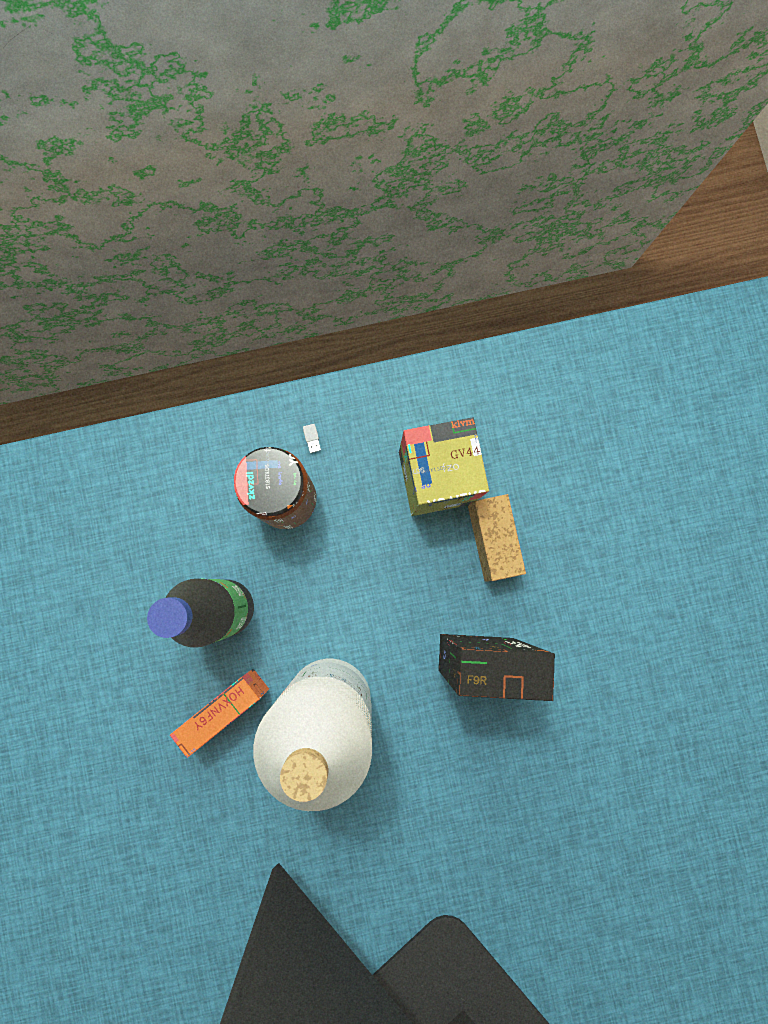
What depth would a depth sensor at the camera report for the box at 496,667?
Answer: 61 cm
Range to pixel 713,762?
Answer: 79 cm
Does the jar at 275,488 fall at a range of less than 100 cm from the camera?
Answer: yes
